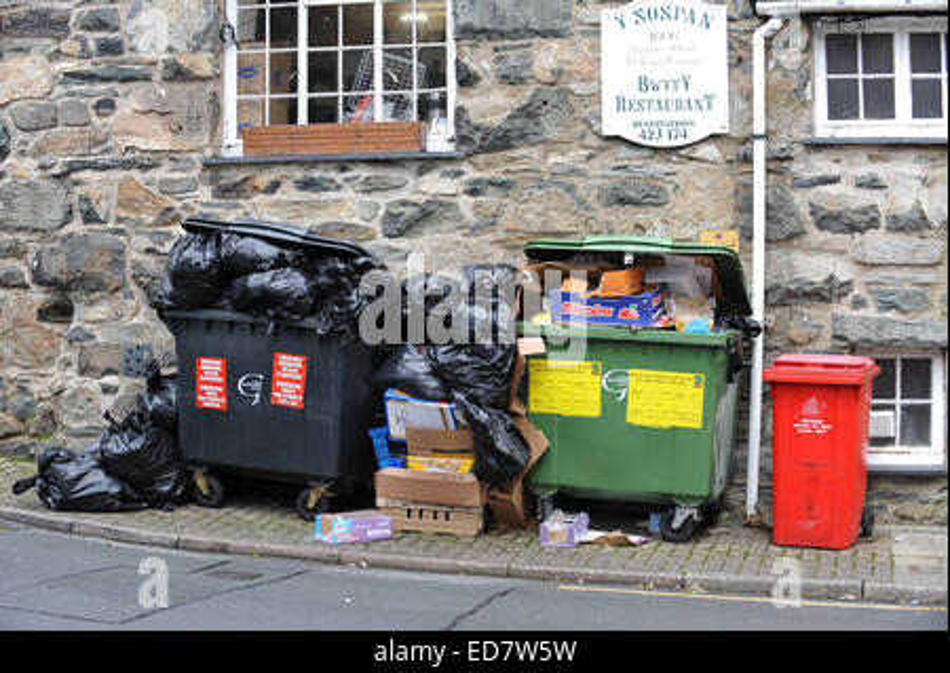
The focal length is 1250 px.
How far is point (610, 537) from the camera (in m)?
7.045
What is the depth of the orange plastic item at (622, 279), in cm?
709.8
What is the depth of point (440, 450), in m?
7.160
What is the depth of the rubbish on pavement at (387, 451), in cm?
740.2
